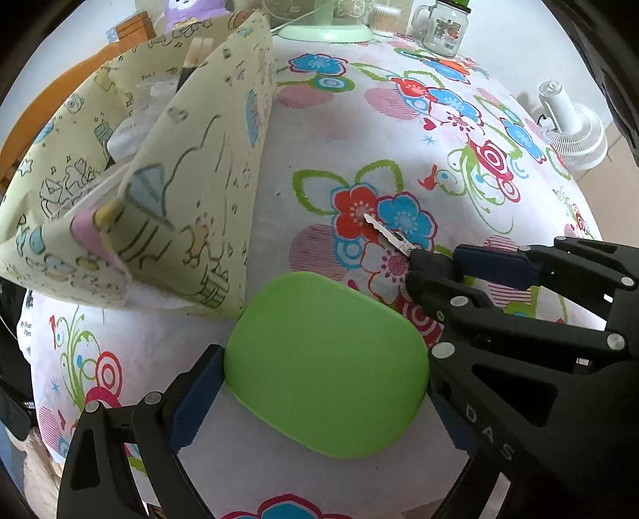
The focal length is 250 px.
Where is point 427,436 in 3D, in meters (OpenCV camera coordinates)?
(0.059, 0.088, 0.107)

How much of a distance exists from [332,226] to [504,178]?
18.2cm

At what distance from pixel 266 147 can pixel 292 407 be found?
0.170m

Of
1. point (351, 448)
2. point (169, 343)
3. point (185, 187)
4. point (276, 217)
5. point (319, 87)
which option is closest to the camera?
point (185, 187)

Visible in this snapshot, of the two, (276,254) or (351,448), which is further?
(276,254)

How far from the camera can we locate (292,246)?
5.42 inches

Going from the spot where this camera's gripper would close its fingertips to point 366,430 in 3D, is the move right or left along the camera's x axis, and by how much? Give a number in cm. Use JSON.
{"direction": "right", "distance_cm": 1.8}

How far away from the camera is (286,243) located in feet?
0.453

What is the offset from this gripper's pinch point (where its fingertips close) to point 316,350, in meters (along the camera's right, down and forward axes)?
(-0.002, -0.005, -0.030)

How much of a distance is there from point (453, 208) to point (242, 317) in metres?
0.155

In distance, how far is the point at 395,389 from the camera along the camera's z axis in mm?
91

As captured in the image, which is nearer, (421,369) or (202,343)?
(421,369)

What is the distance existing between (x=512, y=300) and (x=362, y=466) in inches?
5.68

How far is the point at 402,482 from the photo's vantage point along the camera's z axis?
9.8 cm

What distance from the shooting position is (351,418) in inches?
3.48

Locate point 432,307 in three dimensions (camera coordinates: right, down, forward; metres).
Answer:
(0.049, 0.013, 0.101)

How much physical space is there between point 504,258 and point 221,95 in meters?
0.142

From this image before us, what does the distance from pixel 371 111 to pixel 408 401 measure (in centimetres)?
22.6

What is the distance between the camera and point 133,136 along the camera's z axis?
12.7cm

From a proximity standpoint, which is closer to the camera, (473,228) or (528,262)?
(528,262)

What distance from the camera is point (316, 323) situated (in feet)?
0.347

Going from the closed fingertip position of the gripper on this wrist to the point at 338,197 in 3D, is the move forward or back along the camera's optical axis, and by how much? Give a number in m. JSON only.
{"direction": "forward", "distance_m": 0.019}

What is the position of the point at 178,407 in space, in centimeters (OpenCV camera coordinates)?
(-4.7, 4.3, 6.3)

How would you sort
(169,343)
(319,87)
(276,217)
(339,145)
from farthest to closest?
(319,87) > (339,145) > (276,217) > (169,343)

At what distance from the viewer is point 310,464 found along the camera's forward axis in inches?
3.99

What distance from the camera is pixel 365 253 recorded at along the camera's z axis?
0.138m

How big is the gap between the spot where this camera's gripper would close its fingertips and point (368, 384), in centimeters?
4.3
